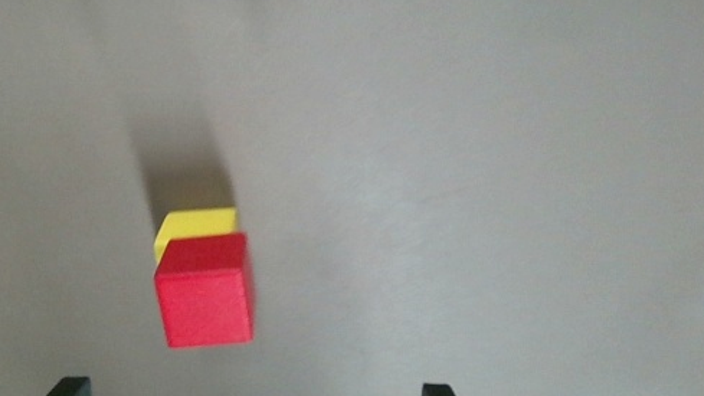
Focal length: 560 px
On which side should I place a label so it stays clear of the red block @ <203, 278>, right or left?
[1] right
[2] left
[1] right
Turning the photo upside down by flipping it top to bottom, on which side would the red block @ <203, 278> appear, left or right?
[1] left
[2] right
[1] left
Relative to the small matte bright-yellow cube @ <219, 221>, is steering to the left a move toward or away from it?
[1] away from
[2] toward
[2] toward
